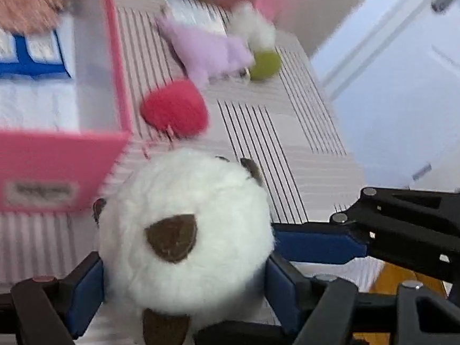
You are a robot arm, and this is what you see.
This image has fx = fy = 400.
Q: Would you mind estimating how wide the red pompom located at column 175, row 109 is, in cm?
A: about 5.7 cm
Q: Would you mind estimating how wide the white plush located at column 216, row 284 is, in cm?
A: about 6.2 cm
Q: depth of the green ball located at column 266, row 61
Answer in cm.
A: about 48.9 cm
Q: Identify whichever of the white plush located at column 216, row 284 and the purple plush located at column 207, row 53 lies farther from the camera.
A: the purple plush
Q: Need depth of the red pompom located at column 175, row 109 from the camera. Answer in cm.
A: about 36.9 cm
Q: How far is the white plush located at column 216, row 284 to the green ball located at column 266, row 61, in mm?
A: about 417 mm
